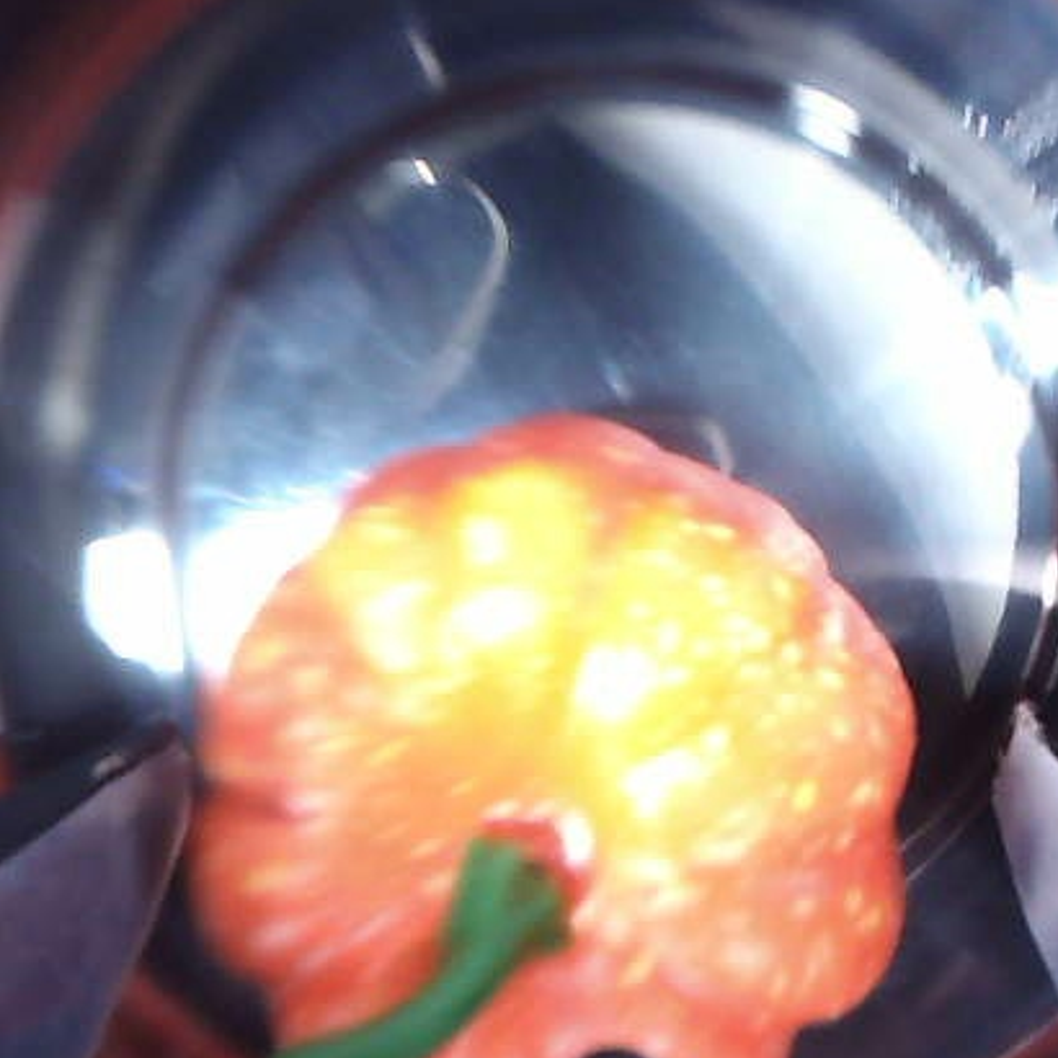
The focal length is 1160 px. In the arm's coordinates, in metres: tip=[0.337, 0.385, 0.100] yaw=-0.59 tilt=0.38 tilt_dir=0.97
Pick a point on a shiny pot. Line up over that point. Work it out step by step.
Shiny pot: at (783, 220)
Spot straight below the gripper: (595, 750)
Error right in the picture ≈ 0.023 m
Error up in the picture ≈ 0.063 m
Picture right, in the arm's axes = (cos(yaw), sin(yaw)) = (cos(-0.59), sin(-0.59)) = (0.831, -0.556)
Picture up, in the arm's axes = (-sin(yaw), cos(yaw)) = (0.556, 0.831)
Move = error right × picture right + error up × picture up = 0.023 × (0.831, -0.556) + 0.063 × (0.556, 0.831) = (0.054, 0.040) m
Target = tip + move = (0.337, 0.385) + (0.054, 0.040) = (0.391, 0.425) m
Length of the move = √(0.054² + 0.040²) = 0.067 m
Already lined up (within 0.02 m)? 0.067 ≥ 0.02, so no
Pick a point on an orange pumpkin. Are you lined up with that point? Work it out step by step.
Orange pumpkin: at (553, 659)
Spot straight below the gripper: (595, 750)
Error right in the picture ≈ -0.004 m
Error up in the picture ≈ 0.014 m
Picture right, in the arm's axes = (cos(yaw), sin(yaw)) = (cos(-0.59), sin(-0.59)) = (0.831, -0.556)
Picture up, in the arm's axes = (-sin(yaw), cos(yaw)) = (0.556, 0.831)
Move = error right × picture right + error up × picture up = -0.004 × (0.831, -0.556) + 0.014 × (0.556, 0.831) = (0.004, 0.014) m
Target = tip + move = (0.337, 0.385) + (0.004, 0.014) = (0.341, 0.399) m
Length of the move = √(0.004² + 0.014²) = 0.015 m
Lined up (within 0.02 m)? 0.015 < 0.02, so yes
